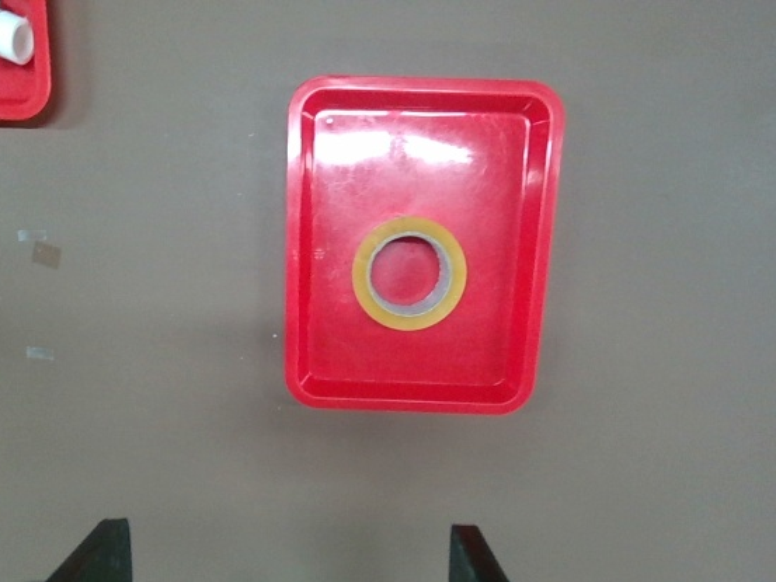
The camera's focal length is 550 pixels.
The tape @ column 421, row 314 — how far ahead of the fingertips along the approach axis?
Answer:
15.0 inches
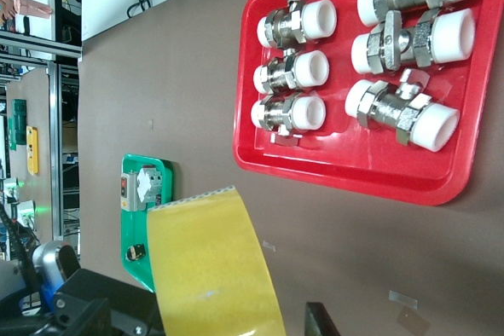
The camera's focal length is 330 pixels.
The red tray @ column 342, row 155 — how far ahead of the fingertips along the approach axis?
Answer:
10.0 inches
